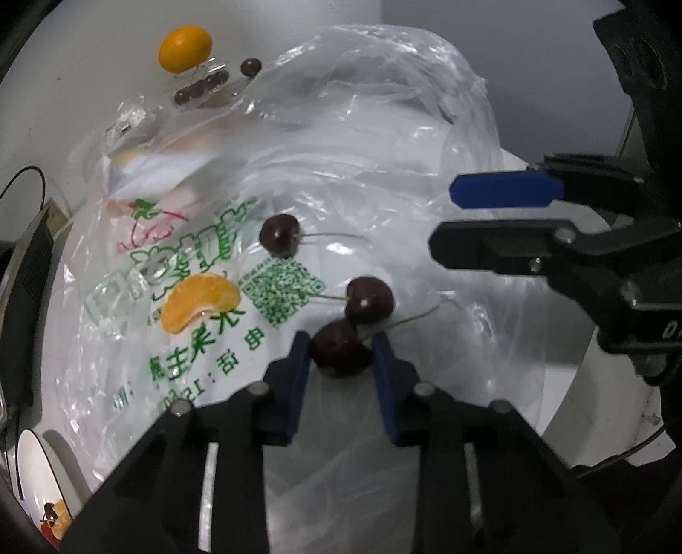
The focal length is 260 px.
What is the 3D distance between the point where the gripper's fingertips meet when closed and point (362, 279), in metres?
0.035

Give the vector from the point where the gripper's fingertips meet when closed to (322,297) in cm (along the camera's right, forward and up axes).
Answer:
(-1.0, 2.4, 2.2)

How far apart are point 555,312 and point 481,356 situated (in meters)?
0.071

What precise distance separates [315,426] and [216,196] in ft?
0.549

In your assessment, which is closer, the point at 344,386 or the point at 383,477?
the point at 383,477

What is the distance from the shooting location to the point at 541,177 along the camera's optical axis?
0.087 meters

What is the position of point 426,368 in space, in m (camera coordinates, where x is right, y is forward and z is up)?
(0.044, 0.122, -0.048)

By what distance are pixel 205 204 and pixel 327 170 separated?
94mm

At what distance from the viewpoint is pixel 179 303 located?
0.481ft

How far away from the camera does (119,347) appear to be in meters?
0.137

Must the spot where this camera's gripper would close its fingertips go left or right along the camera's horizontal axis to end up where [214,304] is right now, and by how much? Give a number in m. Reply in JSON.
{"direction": "left", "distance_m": 0.078}

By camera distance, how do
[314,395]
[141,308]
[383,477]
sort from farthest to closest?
1. [141,308]
2. [314,395]
3. [383,477]

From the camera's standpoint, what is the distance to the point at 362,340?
0.116 meters

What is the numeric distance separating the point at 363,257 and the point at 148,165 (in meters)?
0.163

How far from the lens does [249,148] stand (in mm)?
159

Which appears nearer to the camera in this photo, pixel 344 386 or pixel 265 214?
pixel 344 386

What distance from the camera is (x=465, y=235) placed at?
0.271 feet

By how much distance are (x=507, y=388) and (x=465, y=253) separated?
0.084m

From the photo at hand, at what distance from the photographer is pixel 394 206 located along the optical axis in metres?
0.175

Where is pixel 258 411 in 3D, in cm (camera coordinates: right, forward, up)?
(-2.5, 6.9, -4.1)

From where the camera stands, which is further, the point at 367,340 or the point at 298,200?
the point at 298,200

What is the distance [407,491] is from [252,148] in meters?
0.222

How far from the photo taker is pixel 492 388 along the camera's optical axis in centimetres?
11.0

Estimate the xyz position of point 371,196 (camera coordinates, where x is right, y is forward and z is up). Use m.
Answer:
(0.022, 0.172, 0.054)

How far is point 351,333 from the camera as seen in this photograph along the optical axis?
11.4 centimetres

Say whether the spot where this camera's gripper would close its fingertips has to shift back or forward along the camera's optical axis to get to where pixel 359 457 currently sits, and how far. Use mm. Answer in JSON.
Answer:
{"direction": "back", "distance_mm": 29}

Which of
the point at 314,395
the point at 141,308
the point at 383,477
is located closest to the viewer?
the point at 383,477
